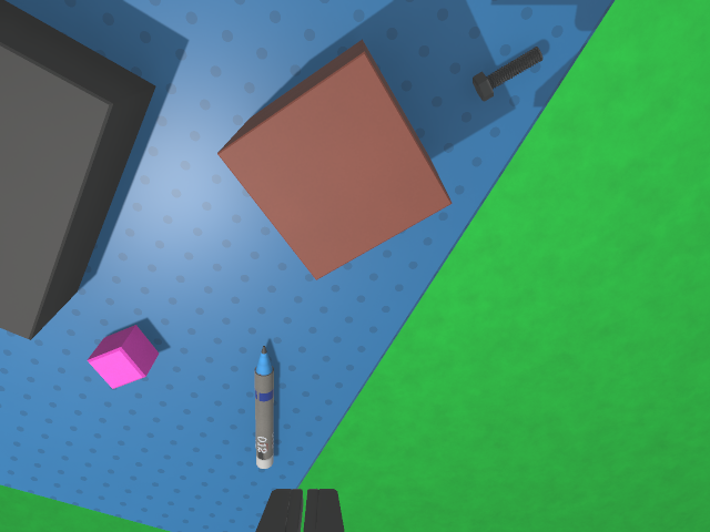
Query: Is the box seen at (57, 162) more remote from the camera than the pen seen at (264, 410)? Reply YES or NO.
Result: NO
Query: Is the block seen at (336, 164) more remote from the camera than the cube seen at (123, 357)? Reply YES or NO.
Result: NO
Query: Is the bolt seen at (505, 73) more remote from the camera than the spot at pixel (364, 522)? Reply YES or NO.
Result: NO
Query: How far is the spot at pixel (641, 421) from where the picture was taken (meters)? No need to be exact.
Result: roughly 1.41 m
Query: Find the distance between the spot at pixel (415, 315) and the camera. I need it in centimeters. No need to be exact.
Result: roughly 123 cm
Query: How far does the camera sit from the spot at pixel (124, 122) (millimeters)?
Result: roughly 178 mm
